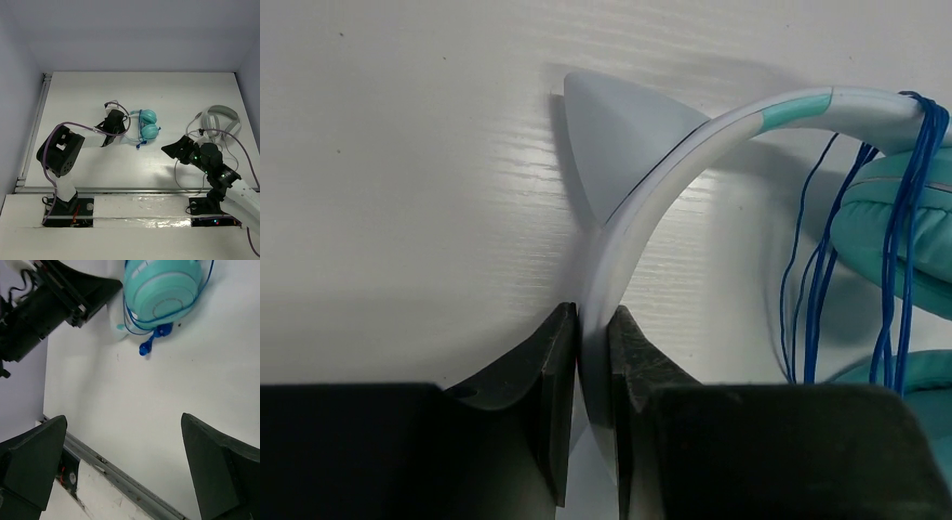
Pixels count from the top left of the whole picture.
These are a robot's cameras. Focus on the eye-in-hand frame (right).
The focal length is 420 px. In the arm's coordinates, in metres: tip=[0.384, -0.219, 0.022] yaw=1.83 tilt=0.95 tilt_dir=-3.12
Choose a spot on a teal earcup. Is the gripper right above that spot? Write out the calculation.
Teal earcup: pixel (863, 230)
Going straight down, the gripper lands at: (587, 310)
Offset right in the image ≈ 0.082 m
Offset up in the image ≈ 0.027 m
Image right, in the arm's axes = (cos(yaw), sin(yaw)) = (cos(1.83), sin(1.83)) = (-0.256, 0.967)
Image up, in the arm's axes = (-sin(yaw), cos(yaw)) = (-0.967, -0.256)
Move = offset right × image right + offset up × image up = 0.082 × (-0.256, 0.967) + 0.027 × (-0.967, -0.256) = (-0.047, 0.072) m
New position = tip + move = (0.384, -0.219) + (-0.047, 0.072) = (0.337, -0.147) m
Distance to move = √((-0.047)² + 0.072²) = 0.086 m
Lined up (within 0.02 m)? 0.086 ≥ 0.02, so no
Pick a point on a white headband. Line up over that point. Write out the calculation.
White headband: pixel (628, 233)
Going straight down, the gripper lands at: (587, 310)
Offset right in the image ≈ 0.001 m
Offset up in the image ≈ 0.024 m
Image right, in the arm's axes = (cos(yaw), sin(yaw)) = (cos(1.83), sin(1.83)) = (-0.256, 0.967)
Image up, in the arm's axes = (-sin(yaw), cos(yaw)) = (-0.967, -0.256)
Move = offset right × image right + offset up × image up = 0.001 × (-0.256, 0.967) + 0.024 × (-0.967, -0.256) = (-0.023, -0.005) m
New position = tip + move = (0.384, -0.219) + (-0.023, -0.005) = (0.361, -0.224) m
Distance to move = √((-0.023)² + (-0.005)²) = 0.024 m
Lined up already (within 0.02 m)? 0.024 ≥ 0.02, so no
